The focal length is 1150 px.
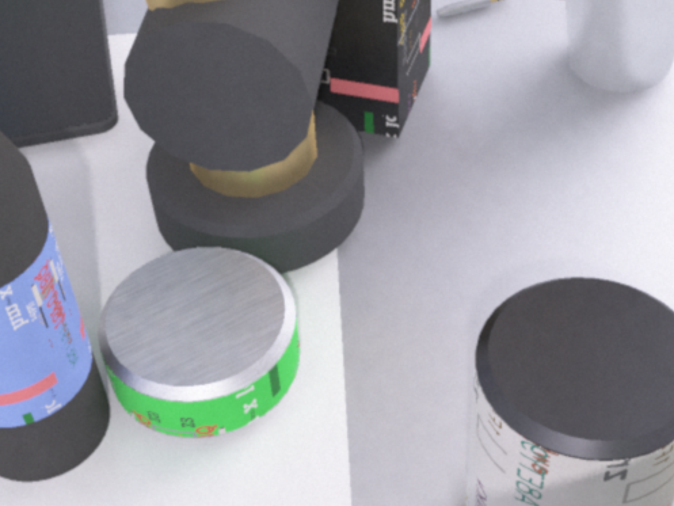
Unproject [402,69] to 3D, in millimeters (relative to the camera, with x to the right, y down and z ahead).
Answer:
(33, -93, 585)

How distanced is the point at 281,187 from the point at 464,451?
0.149 m

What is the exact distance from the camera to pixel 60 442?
46.4 centimetres

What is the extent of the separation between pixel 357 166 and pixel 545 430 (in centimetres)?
22.6

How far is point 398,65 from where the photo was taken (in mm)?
575

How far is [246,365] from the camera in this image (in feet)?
1.537

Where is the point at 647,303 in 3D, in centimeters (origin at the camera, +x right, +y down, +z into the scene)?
(10.3, 1.7, 38.4)

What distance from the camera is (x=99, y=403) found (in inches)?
18.89

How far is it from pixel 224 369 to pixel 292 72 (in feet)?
0.404

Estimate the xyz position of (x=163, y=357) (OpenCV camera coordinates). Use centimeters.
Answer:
(-7.2, 4.3, 47.3)

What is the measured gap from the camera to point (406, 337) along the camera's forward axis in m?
0.520

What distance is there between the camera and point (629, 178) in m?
0.583

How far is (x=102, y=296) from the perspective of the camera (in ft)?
1.788

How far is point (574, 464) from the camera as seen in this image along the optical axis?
1.159 feet

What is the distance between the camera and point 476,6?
0.681 metres

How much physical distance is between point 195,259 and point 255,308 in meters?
0.041

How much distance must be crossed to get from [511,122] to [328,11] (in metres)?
0.151
